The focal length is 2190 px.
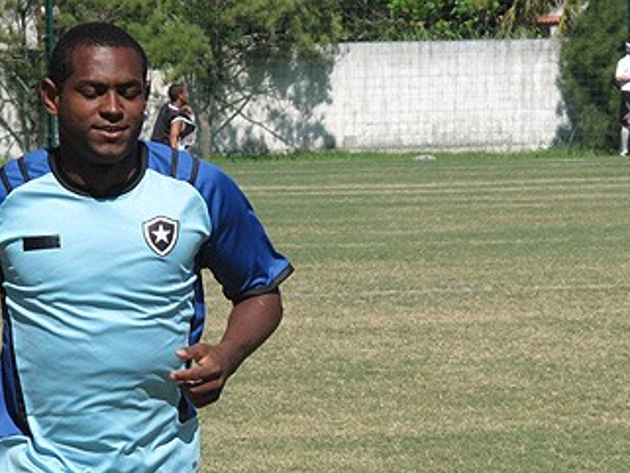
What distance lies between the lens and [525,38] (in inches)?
1670

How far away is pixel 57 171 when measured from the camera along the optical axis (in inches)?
189

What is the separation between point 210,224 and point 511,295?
9985 millimetres

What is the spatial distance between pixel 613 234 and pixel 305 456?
10.5 metres

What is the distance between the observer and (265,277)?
5060mm

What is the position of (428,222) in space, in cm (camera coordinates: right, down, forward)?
(111, -13, 2148)

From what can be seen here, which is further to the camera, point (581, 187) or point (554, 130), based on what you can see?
point (554, 130)

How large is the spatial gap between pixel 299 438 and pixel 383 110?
106 feet

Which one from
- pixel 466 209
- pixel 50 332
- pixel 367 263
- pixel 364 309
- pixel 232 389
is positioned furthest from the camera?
pixel 466 209

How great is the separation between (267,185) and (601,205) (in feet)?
24.7

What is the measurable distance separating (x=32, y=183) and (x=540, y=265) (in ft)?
39.8

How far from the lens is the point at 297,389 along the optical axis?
36.1 feet

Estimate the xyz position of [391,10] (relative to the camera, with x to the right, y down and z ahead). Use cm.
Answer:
(163, -480, 4677)

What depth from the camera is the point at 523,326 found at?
1310cm

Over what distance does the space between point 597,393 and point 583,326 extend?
96.6 inches

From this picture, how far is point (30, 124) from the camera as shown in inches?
1610

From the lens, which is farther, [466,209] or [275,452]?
[466,209]

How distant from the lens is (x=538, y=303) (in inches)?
560

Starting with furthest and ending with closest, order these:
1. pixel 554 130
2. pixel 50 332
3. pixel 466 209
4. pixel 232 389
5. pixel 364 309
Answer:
pixel 554 130, pixel 466 209, pixel 364 309, pixel 232 389, pixel 50 332

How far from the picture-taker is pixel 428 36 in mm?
46853

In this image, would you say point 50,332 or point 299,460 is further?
point 299,460

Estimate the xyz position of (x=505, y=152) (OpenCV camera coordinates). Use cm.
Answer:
(356, -158, 4098)

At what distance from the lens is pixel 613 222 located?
67.8 feet
